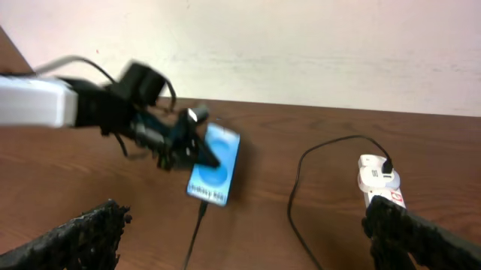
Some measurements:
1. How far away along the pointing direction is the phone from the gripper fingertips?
27.6 centimetres.
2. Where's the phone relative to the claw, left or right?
Left.
